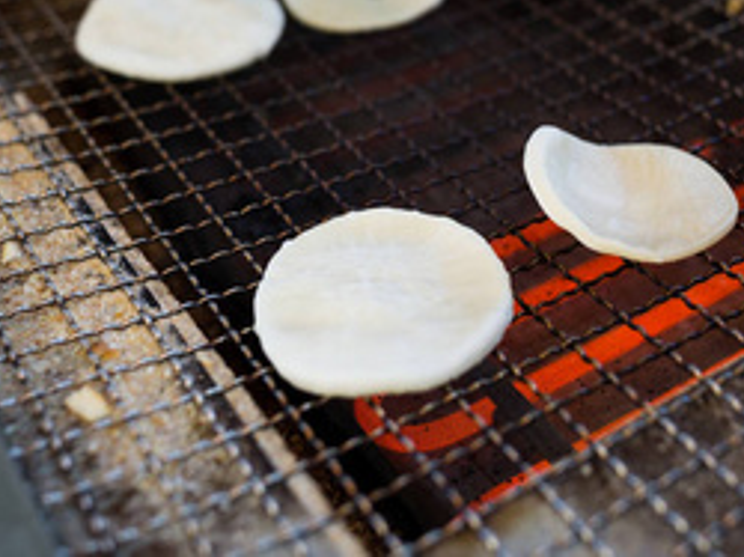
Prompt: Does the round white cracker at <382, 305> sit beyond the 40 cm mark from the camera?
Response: yep

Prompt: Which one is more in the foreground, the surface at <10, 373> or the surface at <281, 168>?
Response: the surface at <10, 373>

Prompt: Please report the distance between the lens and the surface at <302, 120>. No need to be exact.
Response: around 72 cm

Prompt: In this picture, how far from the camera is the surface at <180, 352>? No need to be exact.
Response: around 59 cm

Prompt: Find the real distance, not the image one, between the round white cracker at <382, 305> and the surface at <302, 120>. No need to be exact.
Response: around 14 cm

